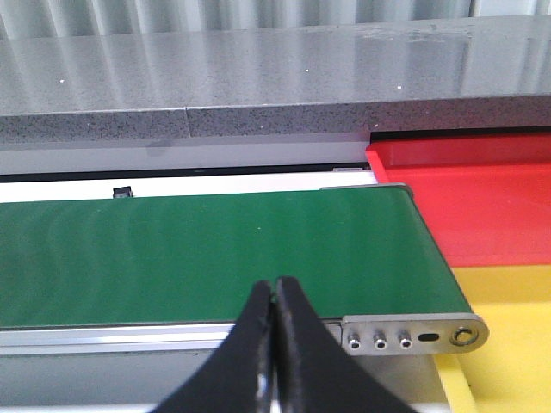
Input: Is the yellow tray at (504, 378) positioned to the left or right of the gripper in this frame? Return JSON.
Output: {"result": "right"}
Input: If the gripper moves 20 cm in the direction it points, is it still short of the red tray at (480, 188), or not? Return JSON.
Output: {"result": true}
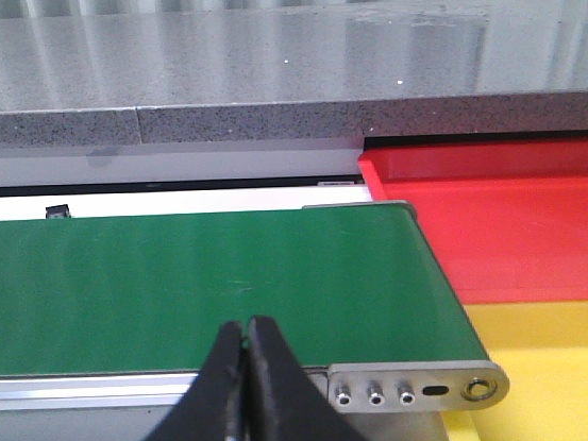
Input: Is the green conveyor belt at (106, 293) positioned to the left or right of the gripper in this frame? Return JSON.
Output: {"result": "left"}
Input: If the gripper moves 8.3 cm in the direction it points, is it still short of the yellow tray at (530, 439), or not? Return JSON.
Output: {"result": true}
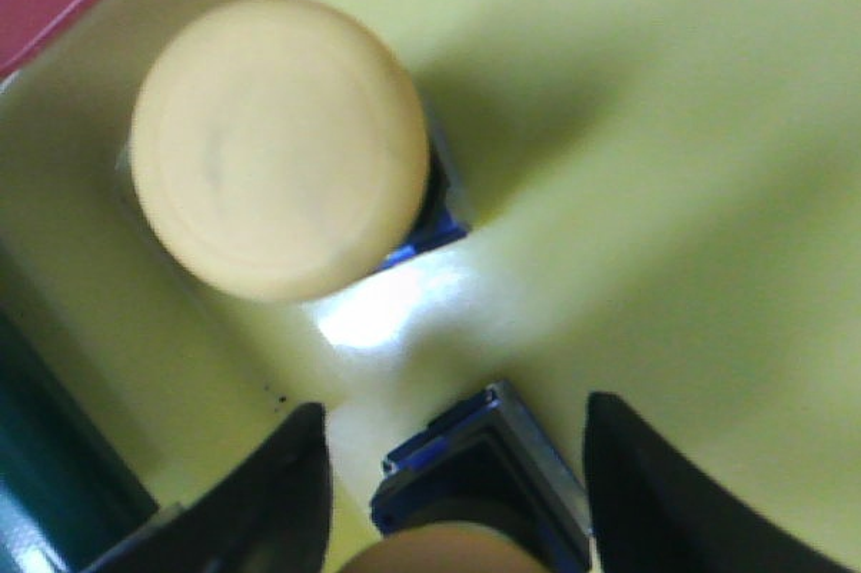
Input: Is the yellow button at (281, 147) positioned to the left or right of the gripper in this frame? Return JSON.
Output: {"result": "left"}
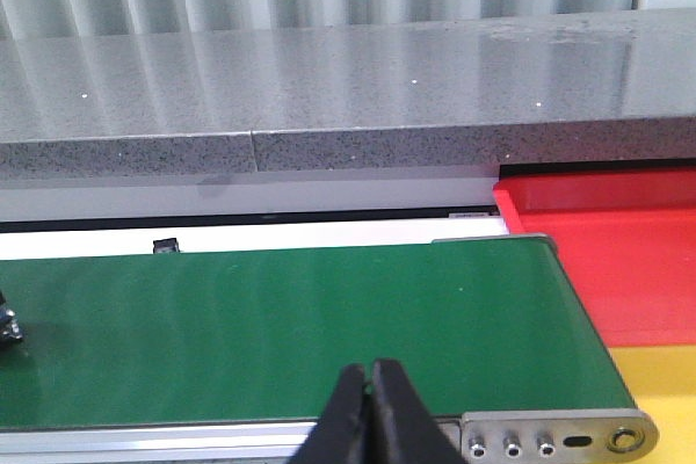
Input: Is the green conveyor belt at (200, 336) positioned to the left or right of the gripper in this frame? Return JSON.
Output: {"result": "left"}
